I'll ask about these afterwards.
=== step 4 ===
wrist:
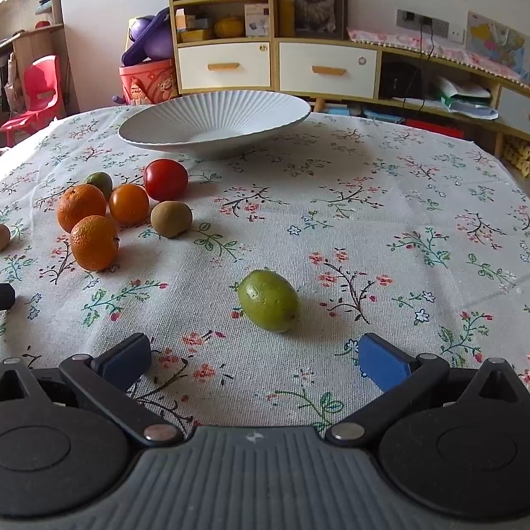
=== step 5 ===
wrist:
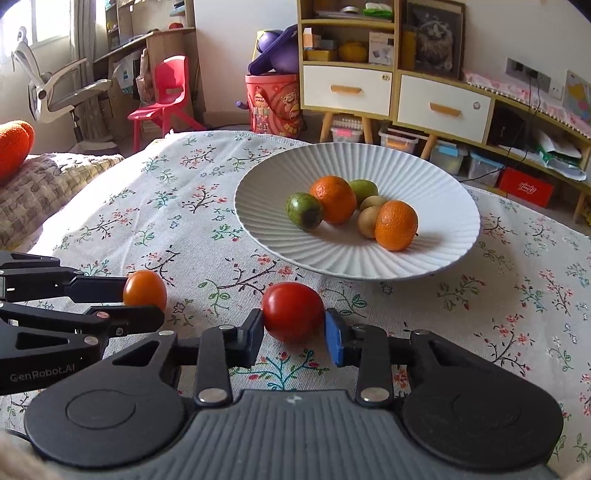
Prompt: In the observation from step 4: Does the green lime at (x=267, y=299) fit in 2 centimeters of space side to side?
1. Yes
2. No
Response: 2

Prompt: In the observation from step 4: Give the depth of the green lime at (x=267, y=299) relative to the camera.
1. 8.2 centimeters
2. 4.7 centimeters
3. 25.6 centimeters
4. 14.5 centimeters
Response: 4

